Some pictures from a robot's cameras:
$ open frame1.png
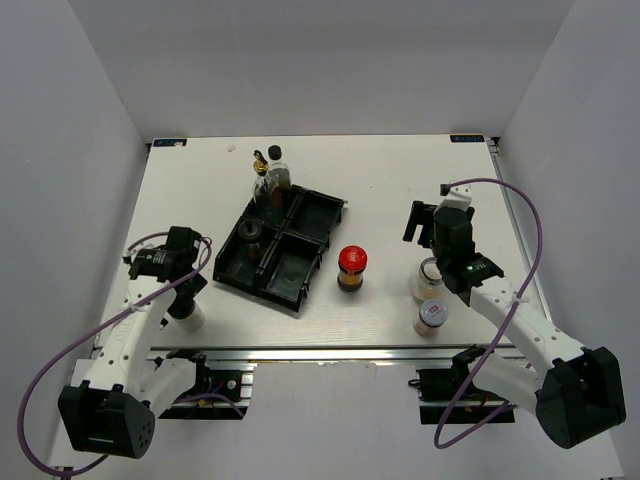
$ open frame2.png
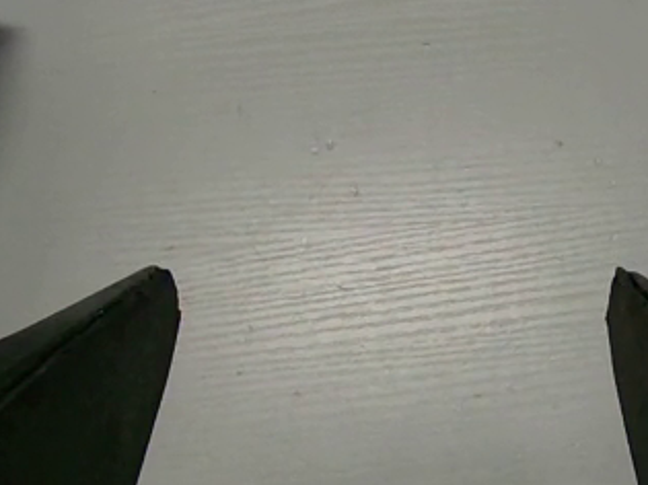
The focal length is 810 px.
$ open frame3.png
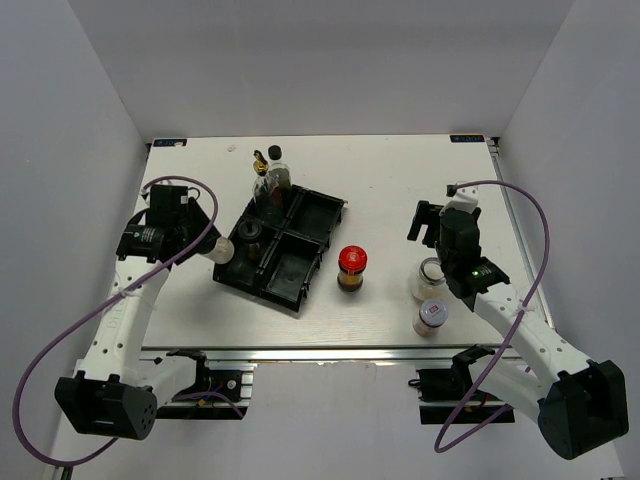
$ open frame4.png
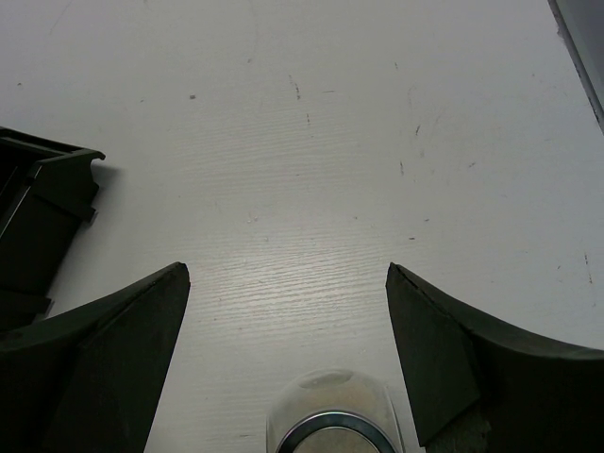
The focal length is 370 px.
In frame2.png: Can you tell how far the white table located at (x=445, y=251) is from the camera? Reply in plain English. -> Around 30.6 centimeters.
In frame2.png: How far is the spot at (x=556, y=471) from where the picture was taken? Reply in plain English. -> It's roughly 28.1 centimeters from the lens.
